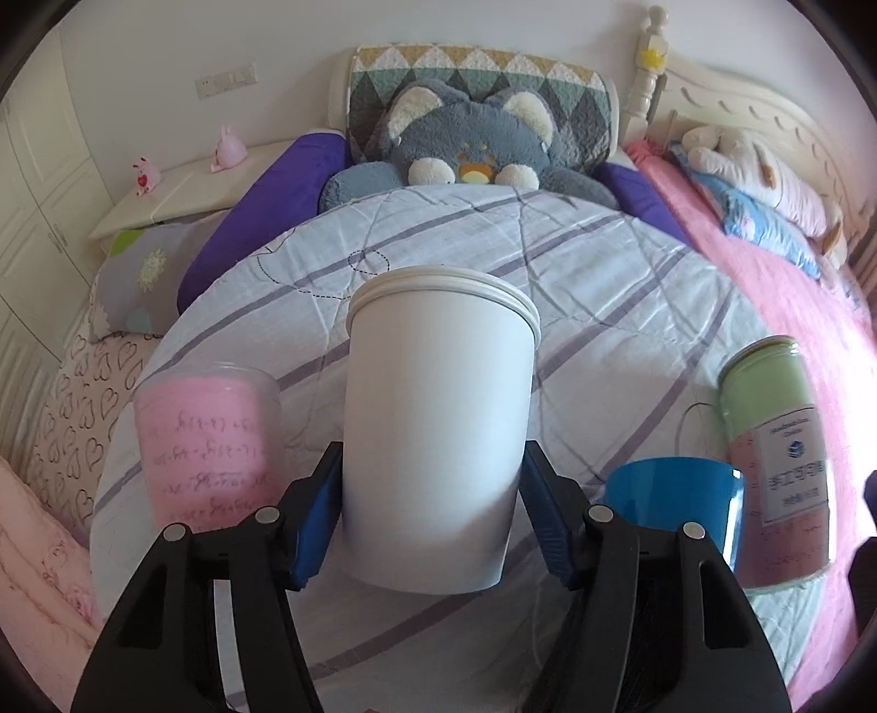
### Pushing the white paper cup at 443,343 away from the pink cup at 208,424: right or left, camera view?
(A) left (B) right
(B)

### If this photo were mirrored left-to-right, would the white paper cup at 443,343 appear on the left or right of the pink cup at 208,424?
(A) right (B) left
(B)

